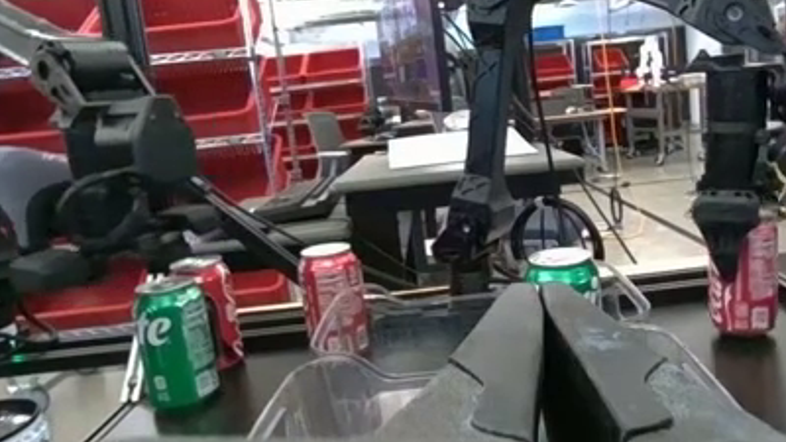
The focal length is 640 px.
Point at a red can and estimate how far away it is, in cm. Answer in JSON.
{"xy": [203, 268], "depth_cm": 69.2}
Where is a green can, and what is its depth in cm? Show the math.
Location: (169, 307)
Edges: (165, 278), (186, 407)
Apparent size = sqrt((186 - 165)**2 + (407 - 278)**2) = 131 px
Actual size ~ 13.2 cm
Depth = focal length * actual size / apparent size = 640 * 13.2 / 131 = 64.5 cm
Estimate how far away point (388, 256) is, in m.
1.181
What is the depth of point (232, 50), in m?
2.442
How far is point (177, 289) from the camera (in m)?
0.629
